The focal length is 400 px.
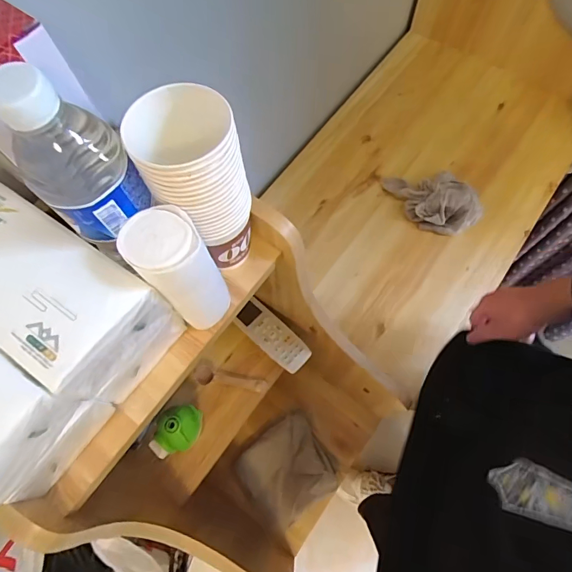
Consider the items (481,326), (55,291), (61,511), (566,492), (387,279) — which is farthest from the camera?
(387,279)

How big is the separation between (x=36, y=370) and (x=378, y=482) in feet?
3.883

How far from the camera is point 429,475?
471 millimetres

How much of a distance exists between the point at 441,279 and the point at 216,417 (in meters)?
0.478

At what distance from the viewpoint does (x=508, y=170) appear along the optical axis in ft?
2.796

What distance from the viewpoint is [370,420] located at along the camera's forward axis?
2.652ft

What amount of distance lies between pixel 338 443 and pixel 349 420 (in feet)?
0.167

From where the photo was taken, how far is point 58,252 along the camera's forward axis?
0.949 ft

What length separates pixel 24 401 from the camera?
254mm

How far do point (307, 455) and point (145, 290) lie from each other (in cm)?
57.7

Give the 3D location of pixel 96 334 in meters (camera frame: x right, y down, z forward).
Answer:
(-0.129, 0.033, 0.273)

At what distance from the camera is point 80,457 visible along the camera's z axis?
1.118 ft

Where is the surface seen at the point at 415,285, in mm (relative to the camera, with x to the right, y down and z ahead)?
(244, -1, 754)

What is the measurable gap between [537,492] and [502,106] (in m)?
0.927

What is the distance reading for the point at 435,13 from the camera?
0.953 m

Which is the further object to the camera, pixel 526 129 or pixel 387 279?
pixel 526 129

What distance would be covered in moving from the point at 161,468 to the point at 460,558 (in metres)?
0.392

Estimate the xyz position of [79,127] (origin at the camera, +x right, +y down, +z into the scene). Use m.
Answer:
(-0.121, -0.093, 0.235)

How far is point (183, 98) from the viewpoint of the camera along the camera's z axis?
0.275 metres

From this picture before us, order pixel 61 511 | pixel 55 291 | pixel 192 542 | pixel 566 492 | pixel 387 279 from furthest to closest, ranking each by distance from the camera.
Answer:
pixel 387 279 > pixel 192 542 > pixel 61 511 > pixel 55 291 > pixel 566 492

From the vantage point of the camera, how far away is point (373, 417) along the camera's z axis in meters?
0.810

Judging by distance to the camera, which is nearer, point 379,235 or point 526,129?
point 379,235

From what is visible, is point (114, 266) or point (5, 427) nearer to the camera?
point (5, 427)
